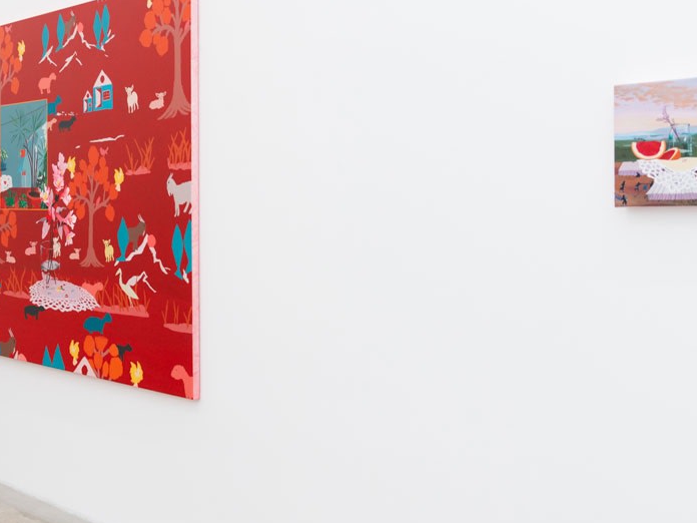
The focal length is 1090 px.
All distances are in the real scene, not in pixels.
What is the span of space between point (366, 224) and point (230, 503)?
118 centimetres

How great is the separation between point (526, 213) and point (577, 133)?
0.82 ft

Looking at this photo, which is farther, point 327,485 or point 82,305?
point 82,305

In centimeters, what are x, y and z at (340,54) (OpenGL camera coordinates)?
(-3, 65, -344)

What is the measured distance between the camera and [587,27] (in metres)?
2.88

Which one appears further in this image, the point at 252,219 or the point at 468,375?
the point at 252,219

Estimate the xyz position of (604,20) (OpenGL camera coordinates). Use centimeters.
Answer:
(63, 61, -285)

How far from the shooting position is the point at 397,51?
3.28 meters

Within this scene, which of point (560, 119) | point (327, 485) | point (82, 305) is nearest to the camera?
point (560, 119)

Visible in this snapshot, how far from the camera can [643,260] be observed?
2.80m

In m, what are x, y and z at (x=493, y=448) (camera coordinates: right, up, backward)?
(0.38, -0.50, -3.09)

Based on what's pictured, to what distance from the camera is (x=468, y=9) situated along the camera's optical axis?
10.2 ft

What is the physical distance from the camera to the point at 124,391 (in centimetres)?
433

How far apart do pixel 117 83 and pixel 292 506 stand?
5.82ft

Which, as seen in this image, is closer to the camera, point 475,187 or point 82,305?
point 475,187

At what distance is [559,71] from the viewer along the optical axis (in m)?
2.94

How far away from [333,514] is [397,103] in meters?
1.30

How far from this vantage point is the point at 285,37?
3607 mm

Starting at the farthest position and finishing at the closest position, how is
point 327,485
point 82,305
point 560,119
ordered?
point 82,305
point 327,485
point 560,119

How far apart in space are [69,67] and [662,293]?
2724 millimetres

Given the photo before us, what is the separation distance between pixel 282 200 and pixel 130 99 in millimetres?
918

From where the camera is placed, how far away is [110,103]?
426 centimetres

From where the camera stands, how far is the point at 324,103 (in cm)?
350
